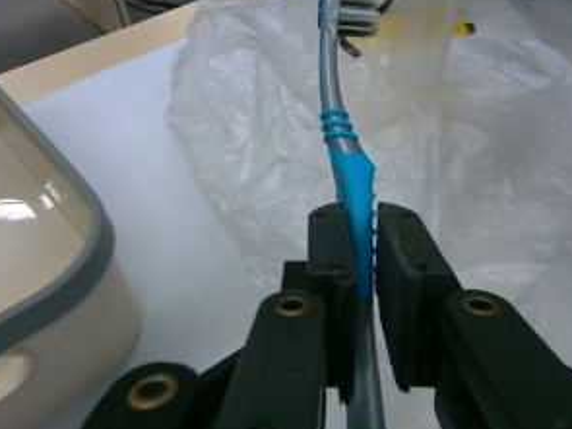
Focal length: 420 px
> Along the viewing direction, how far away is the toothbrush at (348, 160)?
In this image, the depth of the toothbrush at (348, 160) is roughly 10.0 centimetres.
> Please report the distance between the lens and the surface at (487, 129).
The surface at (487, 129) lies at roughly 34.1 centimetres from the camera.
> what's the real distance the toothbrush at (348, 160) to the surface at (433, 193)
The Euclidean distance from the toothbrush at (348, 160) to the surface at (433, 193) measures 21.9 centimetres.
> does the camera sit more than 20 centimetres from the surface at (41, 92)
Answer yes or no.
yes
